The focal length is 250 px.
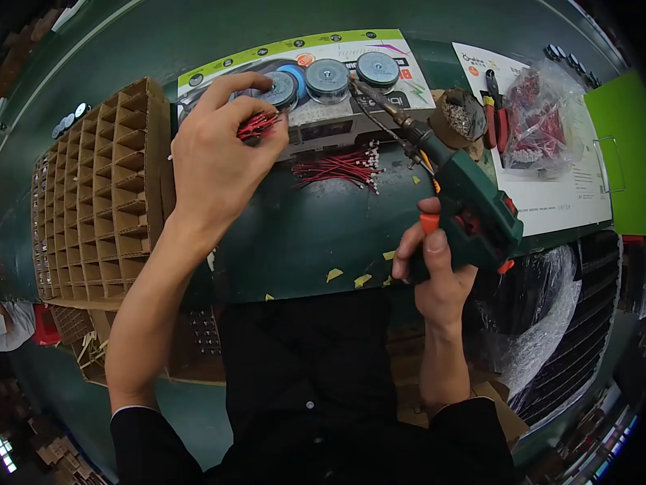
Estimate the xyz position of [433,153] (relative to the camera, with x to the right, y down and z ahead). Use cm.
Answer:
(8.2, -6.4, 16.1)

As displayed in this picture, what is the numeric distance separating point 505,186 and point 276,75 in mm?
378

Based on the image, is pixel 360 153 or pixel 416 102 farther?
pixel 360 153

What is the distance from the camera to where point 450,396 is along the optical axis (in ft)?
0.968

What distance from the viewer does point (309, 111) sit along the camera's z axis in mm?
224

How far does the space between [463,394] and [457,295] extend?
0.235 meters

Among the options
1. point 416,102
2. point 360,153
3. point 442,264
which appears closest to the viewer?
point 442,264

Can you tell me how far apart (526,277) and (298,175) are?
71.5 cm

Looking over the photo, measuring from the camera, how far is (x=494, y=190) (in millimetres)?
144

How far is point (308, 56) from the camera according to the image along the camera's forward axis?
220mm

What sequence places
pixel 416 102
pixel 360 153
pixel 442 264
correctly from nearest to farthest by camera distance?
pixel 442 264, pixel 416 102, pixel 360 153

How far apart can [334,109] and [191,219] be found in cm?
17.1

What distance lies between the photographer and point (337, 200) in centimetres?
33.5

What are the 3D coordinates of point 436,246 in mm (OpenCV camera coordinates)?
(90, 3, 181)

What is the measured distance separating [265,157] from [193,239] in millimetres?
90

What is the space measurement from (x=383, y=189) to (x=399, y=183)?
0.026 meters

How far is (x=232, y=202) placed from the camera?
18.2cm

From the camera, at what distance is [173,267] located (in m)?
0.181

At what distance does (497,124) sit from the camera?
0.317 meters

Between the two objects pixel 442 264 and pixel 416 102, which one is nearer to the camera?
pixel 442 264

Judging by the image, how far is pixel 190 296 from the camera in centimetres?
104.0

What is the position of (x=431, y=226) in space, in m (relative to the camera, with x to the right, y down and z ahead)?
(0.099, -0.015, 0.211)
